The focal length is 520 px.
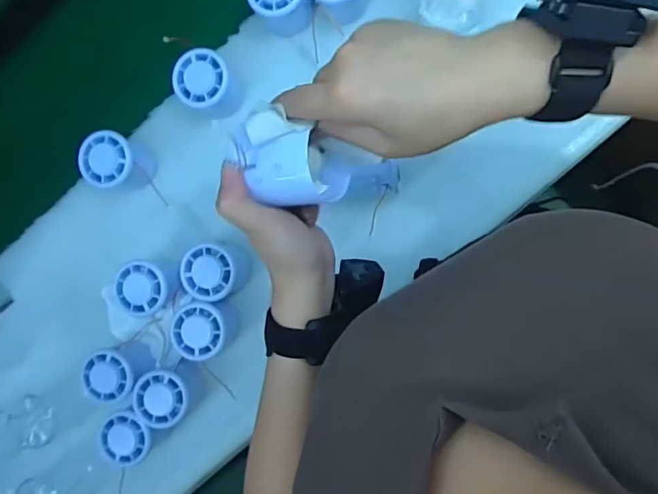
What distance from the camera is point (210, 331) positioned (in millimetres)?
508

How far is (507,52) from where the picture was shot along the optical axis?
23.2 centimetres

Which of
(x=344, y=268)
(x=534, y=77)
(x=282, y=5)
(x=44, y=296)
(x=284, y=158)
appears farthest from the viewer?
(x=44, y=296)

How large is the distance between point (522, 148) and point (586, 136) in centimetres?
6.2

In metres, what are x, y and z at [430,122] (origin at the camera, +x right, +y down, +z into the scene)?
(0.050, -0.061, 0.250)

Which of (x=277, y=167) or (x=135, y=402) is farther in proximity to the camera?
(x=135, y=402)

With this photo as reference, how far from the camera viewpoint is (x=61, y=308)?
1.954ft

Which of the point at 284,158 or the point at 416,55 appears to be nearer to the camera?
the point at 416,55

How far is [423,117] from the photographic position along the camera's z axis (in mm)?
249

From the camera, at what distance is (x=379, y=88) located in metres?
0.242

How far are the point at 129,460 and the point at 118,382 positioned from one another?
82mm

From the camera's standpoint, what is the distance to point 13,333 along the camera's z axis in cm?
57.5

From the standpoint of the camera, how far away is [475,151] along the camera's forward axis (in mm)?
502

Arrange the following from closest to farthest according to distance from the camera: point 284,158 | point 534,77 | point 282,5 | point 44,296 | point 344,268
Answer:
point 534,77, point 284,158, point 344,268, point 282,5, point 44,296

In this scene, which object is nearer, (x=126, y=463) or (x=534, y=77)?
(x=534, y=77)

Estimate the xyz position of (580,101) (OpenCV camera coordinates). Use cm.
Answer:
(11.7, -6.7, 23.6)

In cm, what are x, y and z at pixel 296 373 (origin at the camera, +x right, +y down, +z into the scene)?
(-2.2, 8.6, 35.1)

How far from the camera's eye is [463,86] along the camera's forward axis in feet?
0.784

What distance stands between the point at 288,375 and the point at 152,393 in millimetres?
231

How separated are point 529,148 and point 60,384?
0.584 m

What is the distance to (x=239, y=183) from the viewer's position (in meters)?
0.297

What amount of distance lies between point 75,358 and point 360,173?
1.363ft

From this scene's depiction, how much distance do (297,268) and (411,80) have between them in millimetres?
136
